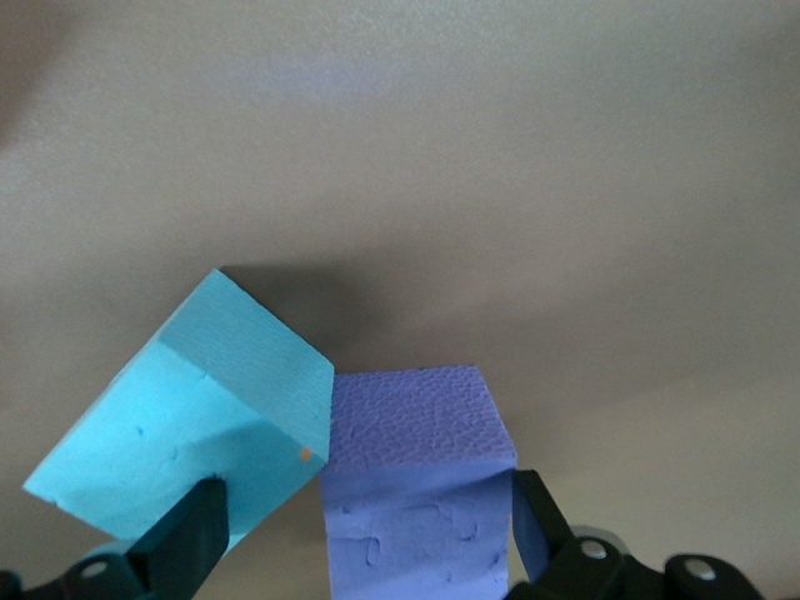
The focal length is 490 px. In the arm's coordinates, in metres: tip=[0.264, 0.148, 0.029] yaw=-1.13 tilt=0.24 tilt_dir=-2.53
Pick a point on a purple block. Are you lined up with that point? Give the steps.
Purple block: at (423, 456)
Going straight down, the gripper lands at: (371, 478)
Offset right in the picture: about 0.016 m
Offset up in the picture: about 0.018 m
Picture right, in the arm's axes = (cos(yaw), sin(yaw)) = (cos(-1.13), sin(-1.13)) = (0.427, -0.904)
Picture up, in the arm's axes = (-sin(yaw), cos(yaw)) = (0.904, 0.427)
Move = offset right * picture right + offset up * picture up = 0.016 * (0.427, -0.904) + 0.018 * (0.904, 0.427) = (0.023, -0.007) m
New position = tip + move = (0.264, 0.148) + (0.023, -0.007) = (0.287, 0.141) m
Distance to move = sqrt(0.023^2 + (-0.007)^2) = 0.024 m
Lined up (within 0.02 m)? 0.024 >= 0.02, so no
